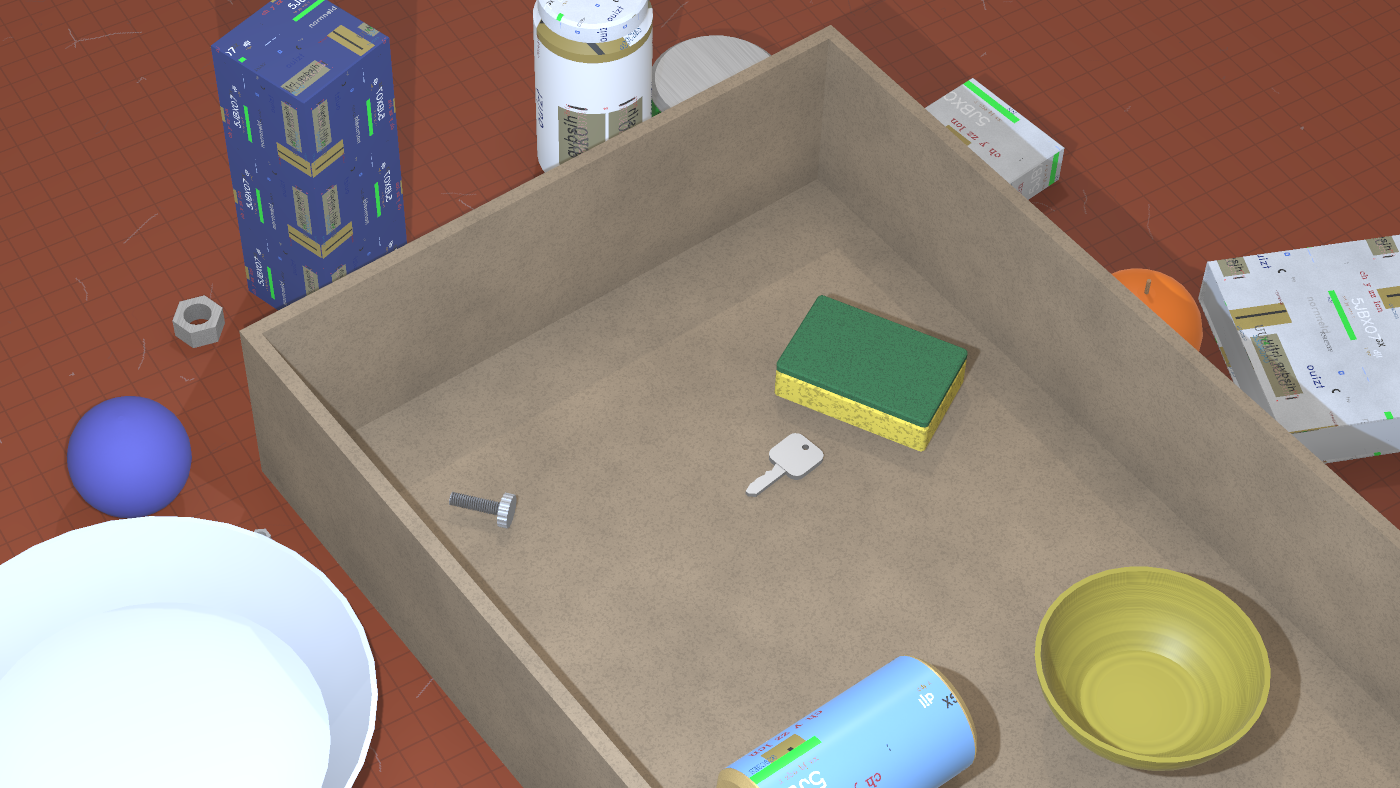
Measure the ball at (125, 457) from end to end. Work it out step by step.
Actual span ≈ 6.5 cm
Endpoints: (67, 457), (191, 457)
Span in pixels = 191 - 67 = 124 px
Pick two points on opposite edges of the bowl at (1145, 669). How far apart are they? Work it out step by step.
Actual span ≈ 12.0 cm
Endpoints: (1036, 669), (1269, 669)
Span in pixels = 1269 - 1036 = 233 px
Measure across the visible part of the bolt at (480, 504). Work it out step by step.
Actual span ≈ 3.8 cm
Endpoints: (450, 498), (514, 512)
Span in pixels = √((514 - 450)² + (512 - 498)²) = 66 px
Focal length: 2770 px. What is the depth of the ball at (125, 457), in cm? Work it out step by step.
Distance = focal length · actual span / span in pixels = 2770 · 6.5 / 124 = 145.2 cm
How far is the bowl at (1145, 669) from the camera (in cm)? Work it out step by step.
Distance = focal length · actual span / span in pixels = 2770 · 12.0 / 233 = 142.7 cm
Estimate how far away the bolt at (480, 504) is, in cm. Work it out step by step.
Distance = focal length · actual span / span in pixels = 2770 · 3.8 / 66 = 159.5 cm
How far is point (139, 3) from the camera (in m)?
1.790
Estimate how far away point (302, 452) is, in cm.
146.8
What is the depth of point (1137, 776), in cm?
143.4
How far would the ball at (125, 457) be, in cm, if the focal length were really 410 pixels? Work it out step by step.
Distance = focal length · actual span / span in pixels = 410 · 6.5 / 124 = 21.5 cm
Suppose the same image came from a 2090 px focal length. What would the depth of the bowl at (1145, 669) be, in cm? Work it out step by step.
Distance = focal length · actual span / span in pixels = 2090 · 12.0 / 233 = 107.6 cm
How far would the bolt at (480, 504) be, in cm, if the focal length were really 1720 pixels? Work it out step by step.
Distance = focal length · actual span / span in pixels = 1720 · 3.8 / 66 = 99.0 cm
